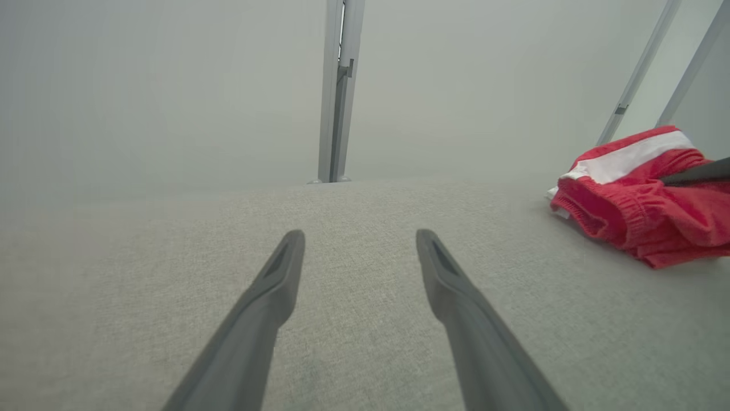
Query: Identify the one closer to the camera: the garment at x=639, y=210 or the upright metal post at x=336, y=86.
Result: garment
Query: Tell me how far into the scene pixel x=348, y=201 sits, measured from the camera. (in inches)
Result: 12.0
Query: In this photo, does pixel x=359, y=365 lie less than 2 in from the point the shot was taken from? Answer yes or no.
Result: no
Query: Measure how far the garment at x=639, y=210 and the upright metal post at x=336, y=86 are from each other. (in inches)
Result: 20.1
